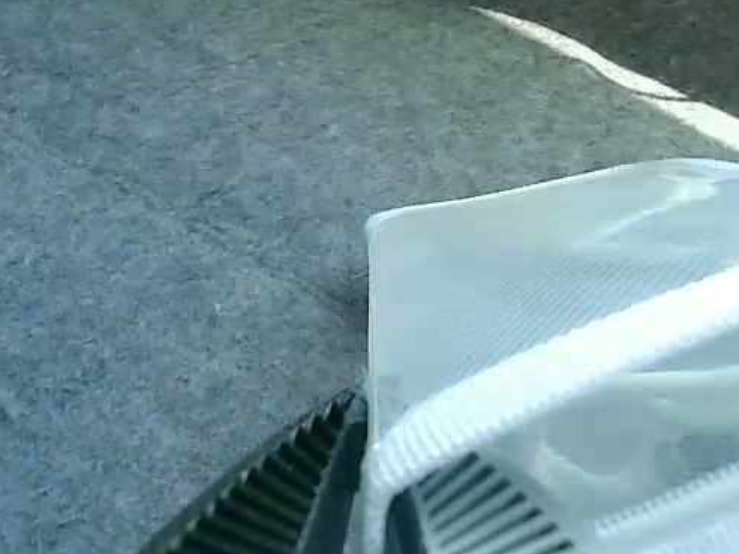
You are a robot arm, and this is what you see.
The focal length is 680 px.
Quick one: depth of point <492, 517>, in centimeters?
Point <492, 517> sits about 9.4 centimeters away.

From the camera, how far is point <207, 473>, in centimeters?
27.5 centimeters or so.

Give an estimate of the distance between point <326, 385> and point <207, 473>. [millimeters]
Around 59 millimeters, point to point.

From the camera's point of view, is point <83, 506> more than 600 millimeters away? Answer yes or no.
no

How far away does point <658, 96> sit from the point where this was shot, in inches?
That's 14.6 inches.

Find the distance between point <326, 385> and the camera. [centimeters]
That's 29.3 centimeters.

